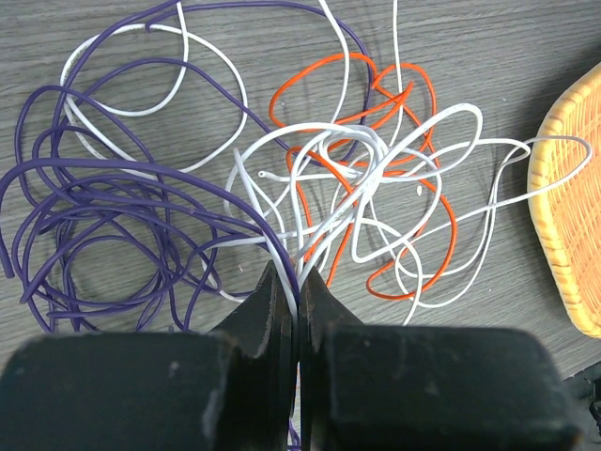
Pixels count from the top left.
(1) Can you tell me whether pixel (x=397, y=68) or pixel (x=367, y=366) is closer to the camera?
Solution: pixel (x=367, y=366)
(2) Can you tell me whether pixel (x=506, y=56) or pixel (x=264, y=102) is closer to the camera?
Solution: pixel (x=264, y=102)
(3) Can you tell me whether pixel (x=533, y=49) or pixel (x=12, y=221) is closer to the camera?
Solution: pixel (x=12, y=221)
